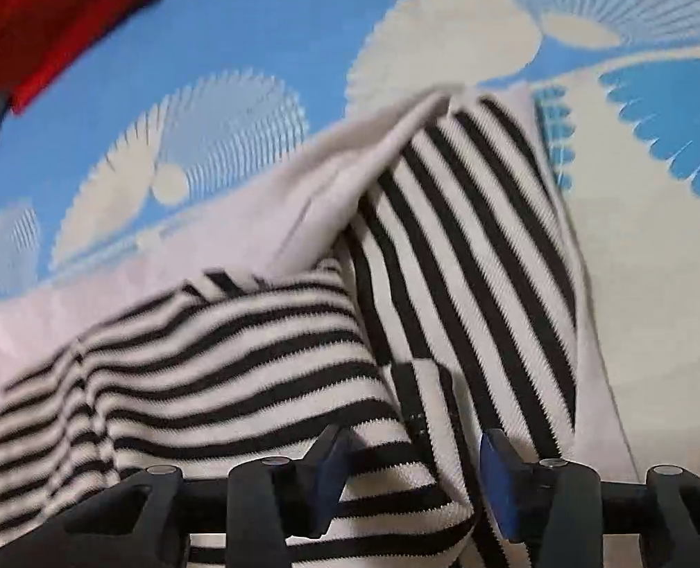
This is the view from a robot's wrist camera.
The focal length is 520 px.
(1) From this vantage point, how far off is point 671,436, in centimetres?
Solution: About 16.0 centimetres.
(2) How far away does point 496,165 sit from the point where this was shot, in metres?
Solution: About 0.223 metres.
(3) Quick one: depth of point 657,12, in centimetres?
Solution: About 24.7 centimetres.
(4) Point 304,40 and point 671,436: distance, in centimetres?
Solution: About 37.1 centimetres.
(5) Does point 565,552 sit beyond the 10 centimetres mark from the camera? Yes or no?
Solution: No.
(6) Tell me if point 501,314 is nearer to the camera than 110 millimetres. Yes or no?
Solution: No.
